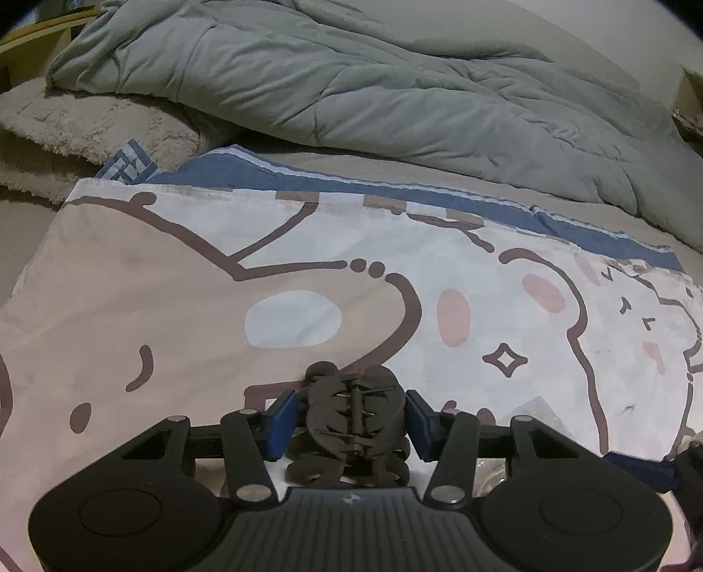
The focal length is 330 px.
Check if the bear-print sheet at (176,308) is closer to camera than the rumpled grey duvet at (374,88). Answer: yes
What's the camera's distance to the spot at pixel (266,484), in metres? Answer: Looks like 0.065 metres.
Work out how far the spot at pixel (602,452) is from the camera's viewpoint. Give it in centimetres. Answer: I'd say 17.4 centimetres.
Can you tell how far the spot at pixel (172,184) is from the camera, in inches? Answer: Close to 10.3 inches.
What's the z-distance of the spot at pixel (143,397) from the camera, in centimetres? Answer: Somewhere near 17.1 centimetres.
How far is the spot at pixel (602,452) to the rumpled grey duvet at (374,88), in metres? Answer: The distance is about 0.497 metres.
